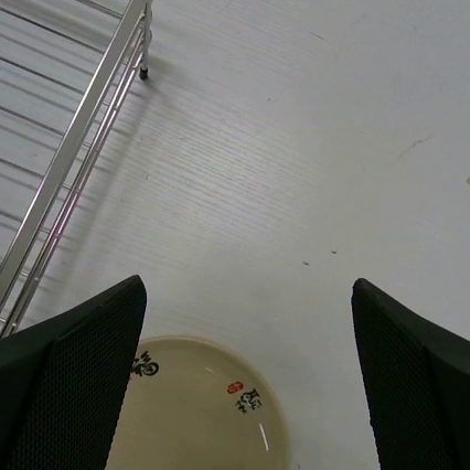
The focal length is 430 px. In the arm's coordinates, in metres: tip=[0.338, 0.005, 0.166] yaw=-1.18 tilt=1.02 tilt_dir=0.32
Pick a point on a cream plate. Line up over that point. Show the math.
Cream plate: pixel (203, 431)
Going straight down, the gripper lands at: (230, 292)
Offset right in the picture ≈ -0.016 m
Offset up in the picture ≈ -0.094 m
Picture right, in the arm's axes = (cos(yaw), sin(yaw)) = (cos(-1.18), sin(-1.18)) = (0.381, -0.925)
Picture up, in the arm's axes = (-sin(yaw), cos(yaw)) = (0.925, 0.381)
Move = offset right · picture right + offset up · picture up = -0.016 · (0.381, -0.925) + (-0.094) · (0.925, 0.381) = (-0.093, -0.021) m
Target = tip + move = (0.338, 0.005) + (-0.093, -0.021) = (0.245, -0.016) m
Distance to move = √((-0.093)² + (-0.021)²) = 0.095 m
Lined up already (within 0.02 m)? 0.095 ≥ 0.02, so no
